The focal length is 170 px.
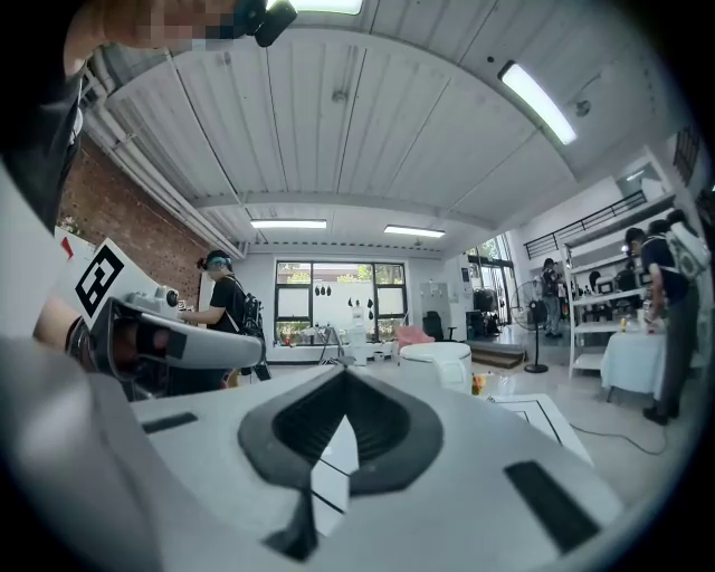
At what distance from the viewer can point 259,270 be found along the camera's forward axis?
3.791 meters

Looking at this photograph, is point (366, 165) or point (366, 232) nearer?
point (366, 165)

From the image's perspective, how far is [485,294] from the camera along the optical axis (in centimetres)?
399.1

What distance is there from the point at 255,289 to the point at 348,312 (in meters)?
2.294

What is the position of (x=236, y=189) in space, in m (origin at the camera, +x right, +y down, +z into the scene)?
(-1.603, -1.382, 1.965)

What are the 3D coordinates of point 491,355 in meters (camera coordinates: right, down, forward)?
(2.614, 1.286, 2.438)

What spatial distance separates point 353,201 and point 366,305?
8.602ft

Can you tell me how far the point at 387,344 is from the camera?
3.833 metres

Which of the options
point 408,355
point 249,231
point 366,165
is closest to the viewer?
point 408,355

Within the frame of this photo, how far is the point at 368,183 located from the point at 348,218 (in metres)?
0.918

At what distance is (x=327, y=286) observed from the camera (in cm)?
418.4

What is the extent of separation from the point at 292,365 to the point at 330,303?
170.6 centimetres

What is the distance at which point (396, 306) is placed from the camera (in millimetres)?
4366

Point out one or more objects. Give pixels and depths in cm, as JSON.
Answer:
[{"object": "kettle", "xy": [437, 360], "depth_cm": 22.3}]

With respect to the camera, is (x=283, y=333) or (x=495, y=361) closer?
(x=495, y=361)

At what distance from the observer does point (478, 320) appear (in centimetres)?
386.6

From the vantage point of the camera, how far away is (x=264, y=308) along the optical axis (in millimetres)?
3659

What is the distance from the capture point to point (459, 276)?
4411 millimetres
